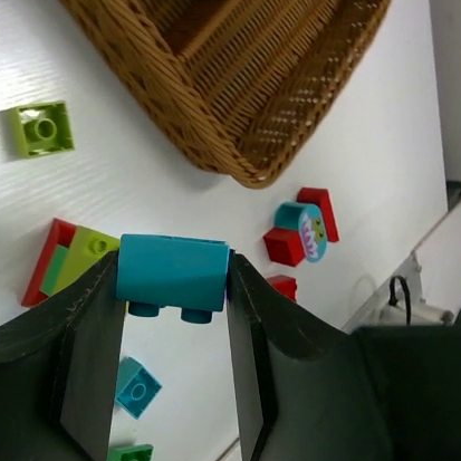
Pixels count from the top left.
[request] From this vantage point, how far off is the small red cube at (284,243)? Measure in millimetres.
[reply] About 421 millimetres.
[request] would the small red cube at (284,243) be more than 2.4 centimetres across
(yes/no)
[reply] yes
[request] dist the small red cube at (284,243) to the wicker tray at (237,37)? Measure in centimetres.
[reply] I'd say 19.4 centimetres.
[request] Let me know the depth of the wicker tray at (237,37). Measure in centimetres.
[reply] 38.0 centimetres, roughly.
